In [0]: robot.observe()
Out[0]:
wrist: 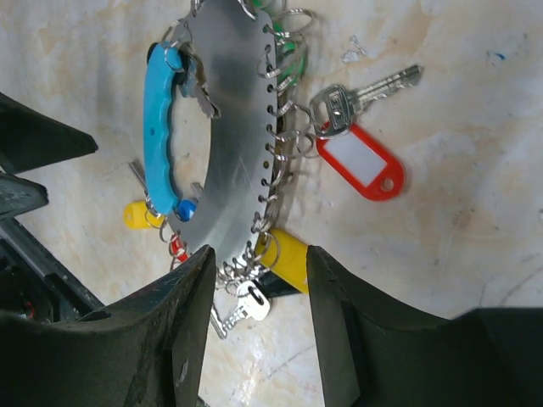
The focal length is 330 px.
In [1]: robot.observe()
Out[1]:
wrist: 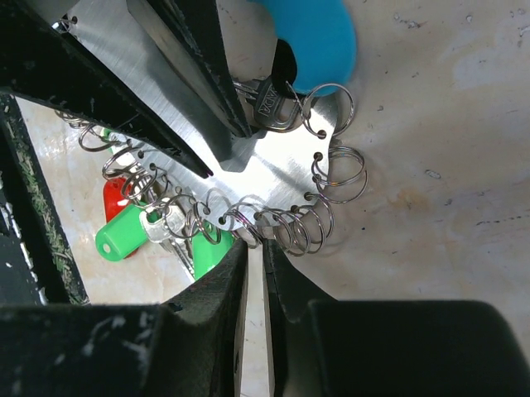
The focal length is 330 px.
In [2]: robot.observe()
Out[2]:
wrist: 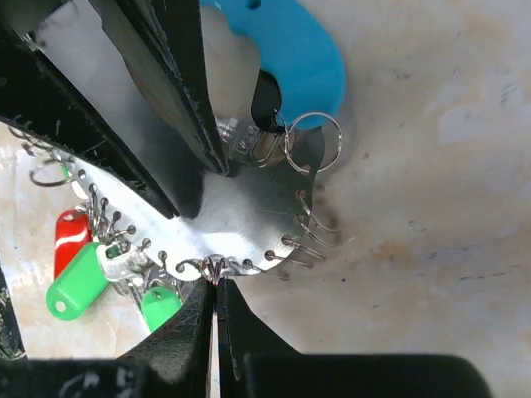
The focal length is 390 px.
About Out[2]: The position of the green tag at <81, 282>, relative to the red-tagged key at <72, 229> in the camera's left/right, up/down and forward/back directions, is 0.006 meters to the right, 0.027 meters down and 0.005 meters back.
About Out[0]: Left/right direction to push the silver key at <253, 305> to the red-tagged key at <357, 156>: right.
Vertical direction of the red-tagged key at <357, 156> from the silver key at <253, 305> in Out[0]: up
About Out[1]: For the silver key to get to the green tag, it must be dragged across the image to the left.
